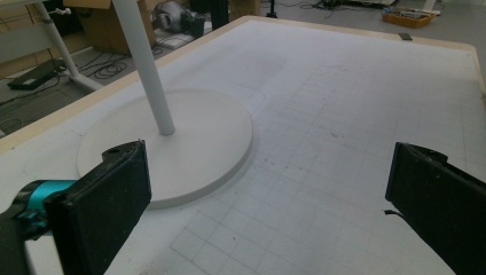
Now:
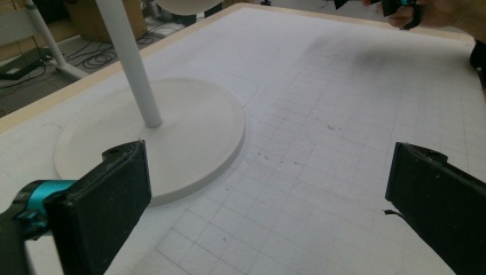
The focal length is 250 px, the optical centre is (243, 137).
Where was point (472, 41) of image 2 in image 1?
[474, 51]
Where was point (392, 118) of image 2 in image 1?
[393, 126]
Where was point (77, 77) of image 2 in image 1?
[90, 87]
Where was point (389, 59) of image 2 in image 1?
[391, 69]
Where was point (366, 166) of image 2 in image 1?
[367, 172]
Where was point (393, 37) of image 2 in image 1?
[396, 47]
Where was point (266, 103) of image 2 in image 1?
[272, 112]
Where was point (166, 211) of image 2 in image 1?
[180, 212]
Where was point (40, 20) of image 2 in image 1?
[56, 33]
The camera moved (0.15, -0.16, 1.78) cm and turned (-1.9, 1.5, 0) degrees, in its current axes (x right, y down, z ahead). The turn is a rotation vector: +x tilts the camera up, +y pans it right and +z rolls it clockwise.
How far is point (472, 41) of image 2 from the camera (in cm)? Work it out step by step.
Match in image 1: (474, 51)
Lens distortion: small
Without the rotation = (474, 51) rotated by (1.9, -1.5, 0) degrees = (465, 44)
Disparity in x = 465 - 472 = -7 px, too small to triangulate
Depth by eye: about 47.4 cm
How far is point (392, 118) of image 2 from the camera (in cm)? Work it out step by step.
Match in image 1: (393, 126)
Lens distortion: small
Without the rotation = (393, 126) rotated by (1.9, -1.5, 0) degrees = (385, 118)
Disparity in x = 385 - 392 = -7 px, too small to triangulate
Depth by eye: about 30.6 cm
